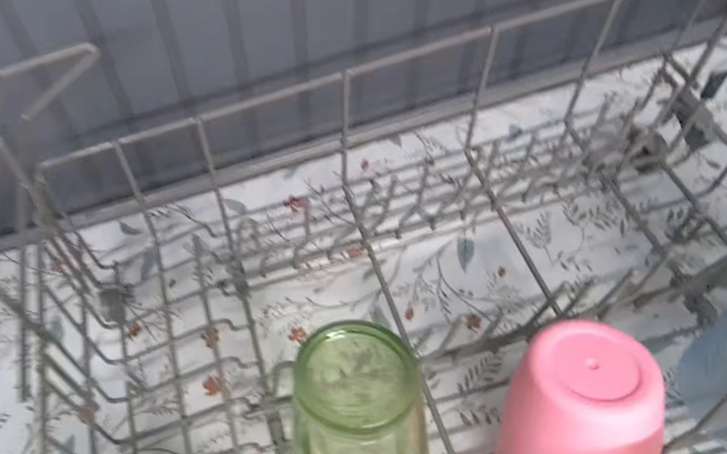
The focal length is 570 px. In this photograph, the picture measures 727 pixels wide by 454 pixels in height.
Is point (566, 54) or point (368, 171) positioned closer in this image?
point (368, 171)

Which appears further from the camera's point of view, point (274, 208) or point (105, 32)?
point (274, 208)

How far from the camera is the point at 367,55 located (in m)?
0.562

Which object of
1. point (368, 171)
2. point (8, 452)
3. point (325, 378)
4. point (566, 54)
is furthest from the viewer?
point (566, 54)

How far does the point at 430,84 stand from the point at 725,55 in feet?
0.903

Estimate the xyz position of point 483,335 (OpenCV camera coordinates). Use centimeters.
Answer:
(8.4, 7.8, 49.3)

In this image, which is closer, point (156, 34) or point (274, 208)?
point (156, 34)

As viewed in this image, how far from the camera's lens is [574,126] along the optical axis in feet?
2.008

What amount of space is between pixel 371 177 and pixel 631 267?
0.216 m

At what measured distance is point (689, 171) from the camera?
0.586 metres

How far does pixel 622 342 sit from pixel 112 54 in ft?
1.305

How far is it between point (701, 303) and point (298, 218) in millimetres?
298

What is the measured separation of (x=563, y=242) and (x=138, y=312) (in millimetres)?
367

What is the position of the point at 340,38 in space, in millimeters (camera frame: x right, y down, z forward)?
(-25, -162, 532)

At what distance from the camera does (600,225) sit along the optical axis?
0.552 metres

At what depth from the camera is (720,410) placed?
15.91 inches

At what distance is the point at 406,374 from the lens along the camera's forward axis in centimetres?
29.2

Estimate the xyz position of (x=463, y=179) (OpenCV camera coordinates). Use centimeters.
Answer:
(8.3, -4.3, 57.3)

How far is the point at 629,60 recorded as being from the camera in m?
0.660

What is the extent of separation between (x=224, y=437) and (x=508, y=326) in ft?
0.775

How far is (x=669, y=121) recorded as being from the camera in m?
0.608

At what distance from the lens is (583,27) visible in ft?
2.132

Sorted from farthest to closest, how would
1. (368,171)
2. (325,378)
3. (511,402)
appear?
(368,171)
(511,402)
(325,378)
